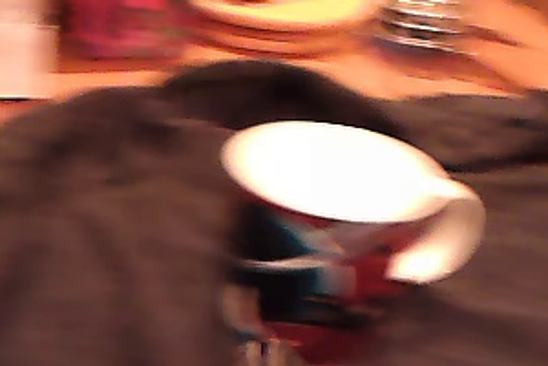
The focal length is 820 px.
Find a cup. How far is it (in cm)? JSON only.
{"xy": [355, 216], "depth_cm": 32.0}
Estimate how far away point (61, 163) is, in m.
0.448
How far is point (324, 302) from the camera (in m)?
0.340
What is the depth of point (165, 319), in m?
0.354
